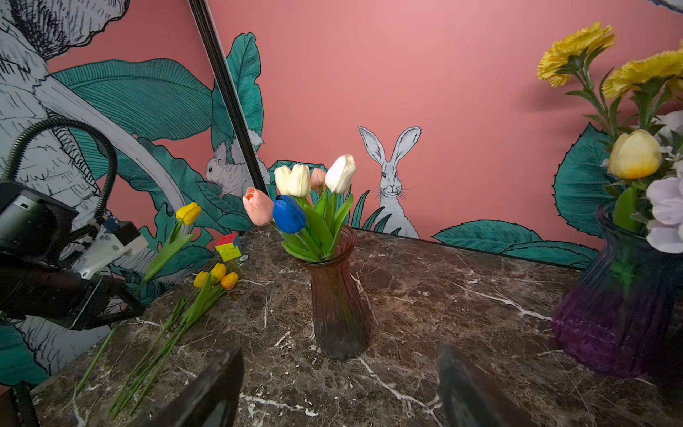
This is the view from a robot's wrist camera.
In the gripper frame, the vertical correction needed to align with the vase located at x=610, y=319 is 16 centimetres down.
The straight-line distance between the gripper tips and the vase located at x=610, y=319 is 42 centimetres.
